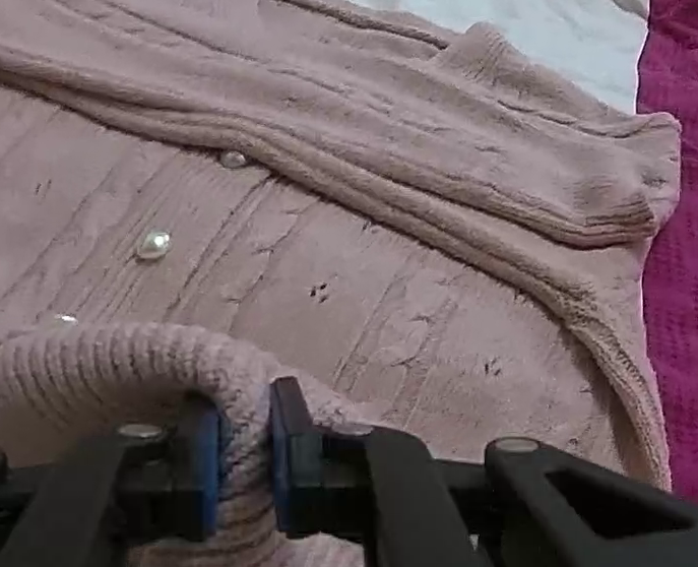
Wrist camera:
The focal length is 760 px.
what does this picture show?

a black gripper holding a ribbed fold of a pink knit garment that's laid out over white and magenta fabric.

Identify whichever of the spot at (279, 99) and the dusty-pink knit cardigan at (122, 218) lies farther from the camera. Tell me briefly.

That would be the spot at (279, 99).

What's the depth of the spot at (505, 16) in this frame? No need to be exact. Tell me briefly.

Estimated at 52cm.

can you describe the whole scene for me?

a dusty-pink cable-knit garment with pearly buttons is spread out, with one sleeve lying across it. a black gripper at the bottom has a ribbed fold of the knit between its jaws. there's white fabric behind it at the top and bright magenta fabric along the right side.

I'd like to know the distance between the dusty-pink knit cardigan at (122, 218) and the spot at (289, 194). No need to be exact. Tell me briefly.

Just about 7cm.

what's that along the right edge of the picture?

bright magenta fabric

